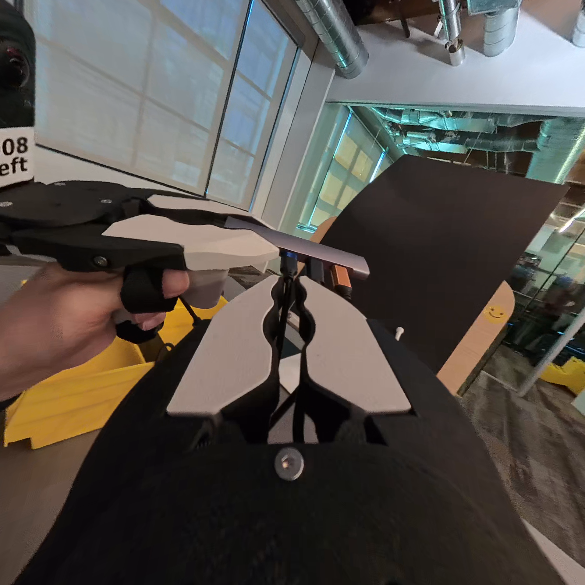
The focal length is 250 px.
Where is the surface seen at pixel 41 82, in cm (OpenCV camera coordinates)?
(-187.1, -157.0, 183.2)

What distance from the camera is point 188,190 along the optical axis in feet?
9.506

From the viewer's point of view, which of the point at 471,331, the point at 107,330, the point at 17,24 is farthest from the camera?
the point at 471,331

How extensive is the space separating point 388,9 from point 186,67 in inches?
87.95

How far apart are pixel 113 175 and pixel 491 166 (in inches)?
242.31

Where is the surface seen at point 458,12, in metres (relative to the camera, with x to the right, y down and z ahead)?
(1.241, -2.097, 1.839)

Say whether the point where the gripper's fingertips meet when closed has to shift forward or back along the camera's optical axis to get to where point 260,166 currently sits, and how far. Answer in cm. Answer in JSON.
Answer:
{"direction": "forward", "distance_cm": 326.4}

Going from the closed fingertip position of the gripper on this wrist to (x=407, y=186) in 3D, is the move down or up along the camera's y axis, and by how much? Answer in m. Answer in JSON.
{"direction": "up", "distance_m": 0.203}

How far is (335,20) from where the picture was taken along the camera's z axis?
7.627 feet

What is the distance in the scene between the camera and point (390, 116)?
3.441 meters

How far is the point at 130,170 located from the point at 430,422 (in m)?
3.142

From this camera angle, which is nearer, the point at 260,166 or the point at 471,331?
the point at 471,331

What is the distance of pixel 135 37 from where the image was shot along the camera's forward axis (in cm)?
204.7

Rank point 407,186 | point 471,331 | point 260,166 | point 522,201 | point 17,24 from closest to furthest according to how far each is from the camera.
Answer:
point 17,24 < point 471,331 < point 522,201 < point 407,186 < point 260,166

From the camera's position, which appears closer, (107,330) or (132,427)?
(132,427)

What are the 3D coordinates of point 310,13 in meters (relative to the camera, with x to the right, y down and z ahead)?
(0.167, -2.565, 2.254)

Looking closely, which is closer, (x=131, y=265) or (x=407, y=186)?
(x=131, y=265)

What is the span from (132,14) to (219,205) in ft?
10.095

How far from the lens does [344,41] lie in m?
2.511

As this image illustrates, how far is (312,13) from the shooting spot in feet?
7.387

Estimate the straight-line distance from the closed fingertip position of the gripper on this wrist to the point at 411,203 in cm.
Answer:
42.0

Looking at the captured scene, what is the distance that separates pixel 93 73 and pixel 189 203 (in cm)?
292.0

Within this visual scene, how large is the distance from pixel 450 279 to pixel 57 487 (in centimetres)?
53.0

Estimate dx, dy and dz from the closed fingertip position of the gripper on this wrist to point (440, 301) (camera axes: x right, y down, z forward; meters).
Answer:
(0.220, 0.020, 0.219)

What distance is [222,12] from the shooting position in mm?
2342

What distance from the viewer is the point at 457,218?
414mm

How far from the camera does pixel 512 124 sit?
8.827ft
